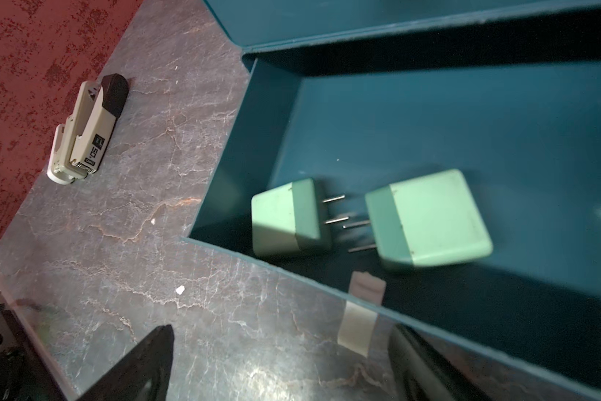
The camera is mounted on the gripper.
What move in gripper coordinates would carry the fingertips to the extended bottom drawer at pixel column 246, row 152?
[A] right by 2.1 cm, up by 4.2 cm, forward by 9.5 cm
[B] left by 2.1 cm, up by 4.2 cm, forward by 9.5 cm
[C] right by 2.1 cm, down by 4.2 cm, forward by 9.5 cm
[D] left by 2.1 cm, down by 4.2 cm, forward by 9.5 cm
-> [B] left by 2.1 cm, up by 4.2 cm, forward by 9.5 cm
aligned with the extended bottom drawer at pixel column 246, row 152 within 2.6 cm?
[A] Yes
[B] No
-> [B] No
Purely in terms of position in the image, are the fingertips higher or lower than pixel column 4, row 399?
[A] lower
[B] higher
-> [B] higher
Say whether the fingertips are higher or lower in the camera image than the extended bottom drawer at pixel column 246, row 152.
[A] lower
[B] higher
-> [A] lower
